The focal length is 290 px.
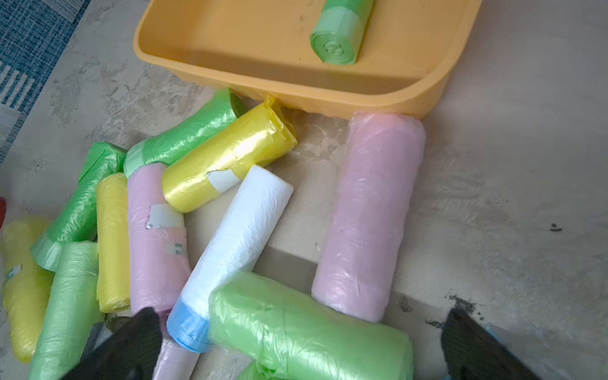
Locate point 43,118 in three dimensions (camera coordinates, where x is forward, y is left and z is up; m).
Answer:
(0.515, 0.476, 0.122)

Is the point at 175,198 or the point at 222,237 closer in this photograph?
the point at 222,237

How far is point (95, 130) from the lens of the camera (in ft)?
1.441

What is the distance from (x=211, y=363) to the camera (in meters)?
0.266

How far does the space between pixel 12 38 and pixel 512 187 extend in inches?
33.32

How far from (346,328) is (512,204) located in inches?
5.62

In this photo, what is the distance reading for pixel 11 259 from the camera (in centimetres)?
35.3

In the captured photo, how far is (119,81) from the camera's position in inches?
17.74

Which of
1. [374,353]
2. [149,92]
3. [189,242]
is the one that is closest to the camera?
[374,353]

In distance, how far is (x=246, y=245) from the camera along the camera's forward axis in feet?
0.791

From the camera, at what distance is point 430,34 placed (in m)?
0.260

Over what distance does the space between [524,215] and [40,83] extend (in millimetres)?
852

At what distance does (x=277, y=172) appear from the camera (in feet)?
0.941

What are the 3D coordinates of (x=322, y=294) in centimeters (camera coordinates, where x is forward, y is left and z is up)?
(20.4, -1.3, -6.6)

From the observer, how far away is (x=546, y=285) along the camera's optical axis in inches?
7.67

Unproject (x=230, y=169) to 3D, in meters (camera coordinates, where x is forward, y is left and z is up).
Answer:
(0.267, 0.068, 0.019)

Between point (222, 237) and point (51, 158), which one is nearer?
point (222, 237)

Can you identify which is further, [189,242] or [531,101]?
[189,242]

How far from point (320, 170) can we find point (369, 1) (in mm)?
158

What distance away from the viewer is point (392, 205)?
0.672 ft

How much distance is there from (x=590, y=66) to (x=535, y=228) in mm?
121

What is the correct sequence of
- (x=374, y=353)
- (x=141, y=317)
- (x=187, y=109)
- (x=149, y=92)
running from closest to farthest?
(x=141, y=317) → (x=374, y=353) → (x=187, y=109) → (x=149, y=92)

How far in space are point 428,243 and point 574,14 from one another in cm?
20.5
